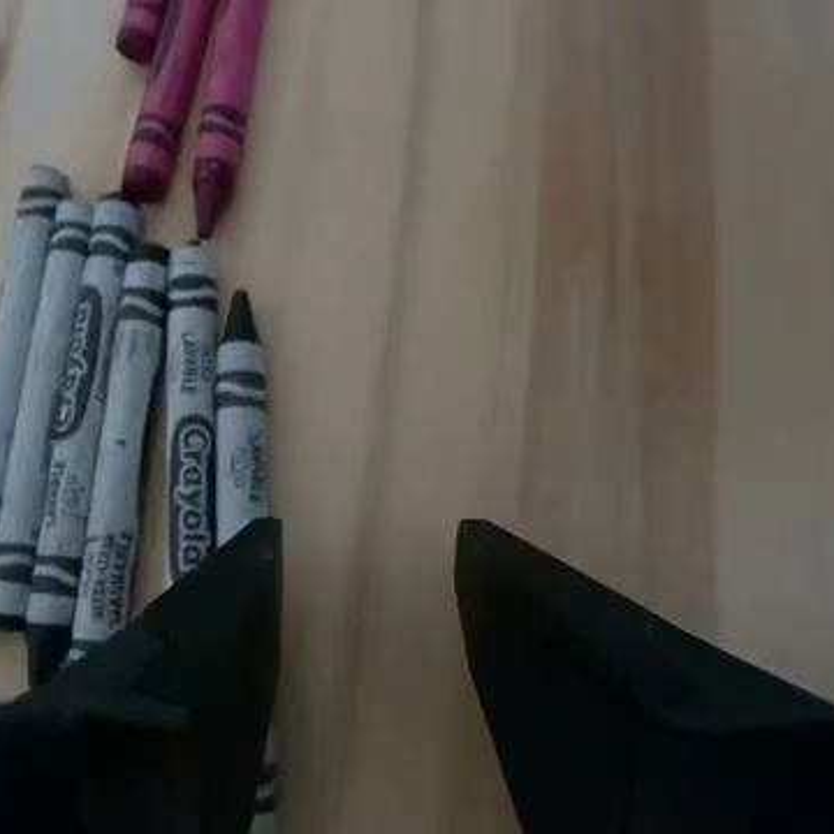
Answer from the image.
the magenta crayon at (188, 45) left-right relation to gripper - left
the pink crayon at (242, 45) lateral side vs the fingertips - left
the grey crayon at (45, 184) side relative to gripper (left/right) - left
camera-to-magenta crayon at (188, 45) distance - 147 mm
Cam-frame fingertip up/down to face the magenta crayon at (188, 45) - up
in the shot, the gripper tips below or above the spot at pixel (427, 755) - above
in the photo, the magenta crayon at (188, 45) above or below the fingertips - above
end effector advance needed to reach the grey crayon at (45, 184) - 54 mm
